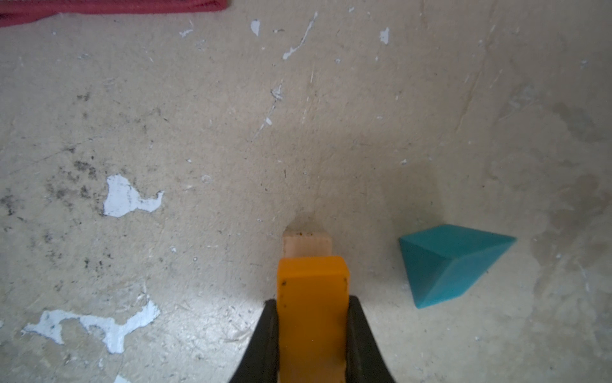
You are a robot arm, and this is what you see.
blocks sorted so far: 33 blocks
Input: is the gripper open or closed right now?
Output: closed around something
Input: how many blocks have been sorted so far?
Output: 33 blocks have been sorted so far.
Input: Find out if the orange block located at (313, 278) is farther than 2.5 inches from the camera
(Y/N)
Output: Y
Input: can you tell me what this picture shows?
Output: a gripper with dark fingers has an orange block over a worn, scuffed grey-beige surface, with a teal wedge-like block to the right and a bit of red cloth at the top left.
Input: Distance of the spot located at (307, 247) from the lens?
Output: around 4.2 inches
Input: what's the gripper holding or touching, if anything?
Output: an orange block
